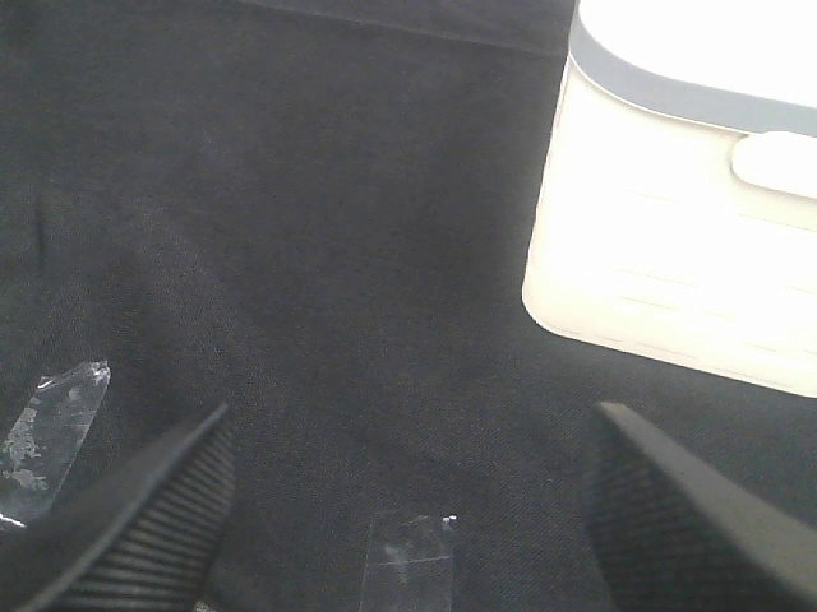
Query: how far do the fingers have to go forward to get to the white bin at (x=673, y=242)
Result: It's 21 cm.
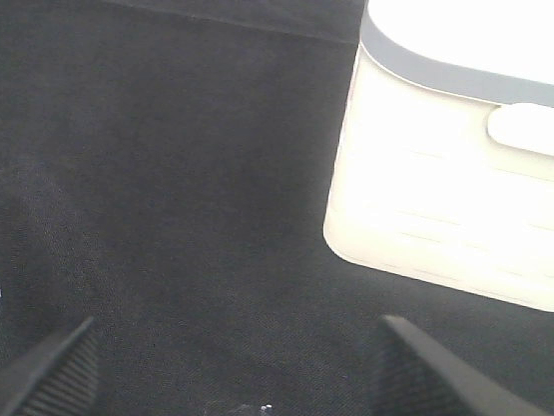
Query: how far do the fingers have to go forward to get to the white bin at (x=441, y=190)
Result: It's 21 cm.
